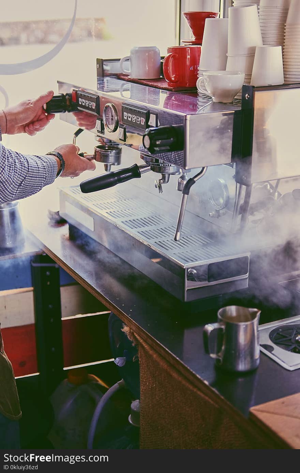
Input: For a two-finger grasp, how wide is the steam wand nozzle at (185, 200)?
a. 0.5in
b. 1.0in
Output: a
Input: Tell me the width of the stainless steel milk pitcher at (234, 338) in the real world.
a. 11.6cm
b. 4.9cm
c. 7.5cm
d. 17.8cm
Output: a
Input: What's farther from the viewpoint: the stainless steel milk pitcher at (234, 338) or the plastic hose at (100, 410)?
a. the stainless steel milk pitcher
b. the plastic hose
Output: b
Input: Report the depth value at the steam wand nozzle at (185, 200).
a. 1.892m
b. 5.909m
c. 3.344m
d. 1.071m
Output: a
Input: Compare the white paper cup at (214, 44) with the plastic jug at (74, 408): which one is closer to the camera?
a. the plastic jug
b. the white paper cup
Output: b
